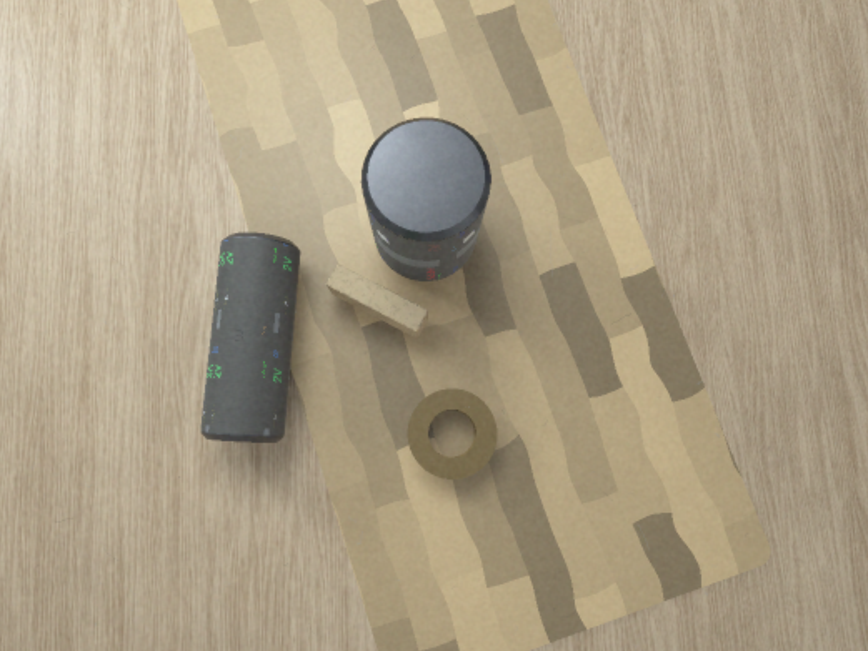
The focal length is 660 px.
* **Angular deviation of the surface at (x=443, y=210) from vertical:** 90°
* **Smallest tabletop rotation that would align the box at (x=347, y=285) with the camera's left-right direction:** 28°
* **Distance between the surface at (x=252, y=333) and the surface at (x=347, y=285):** 0.069 m
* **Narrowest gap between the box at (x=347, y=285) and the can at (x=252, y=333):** 0.021 m
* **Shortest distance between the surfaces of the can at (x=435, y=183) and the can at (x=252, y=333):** 0.051 m
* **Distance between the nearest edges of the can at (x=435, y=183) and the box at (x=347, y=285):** 0.018 m
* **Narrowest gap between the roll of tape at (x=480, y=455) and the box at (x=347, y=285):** 0.040 m
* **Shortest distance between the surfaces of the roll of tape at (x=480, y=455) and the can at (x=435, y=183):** 0.078 m
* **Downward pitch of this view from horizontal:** 81°
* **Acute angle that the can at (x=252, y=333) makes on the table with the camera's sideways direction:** 87°
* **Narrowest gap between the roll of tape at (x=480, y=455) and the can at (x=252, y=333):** 0.080 m
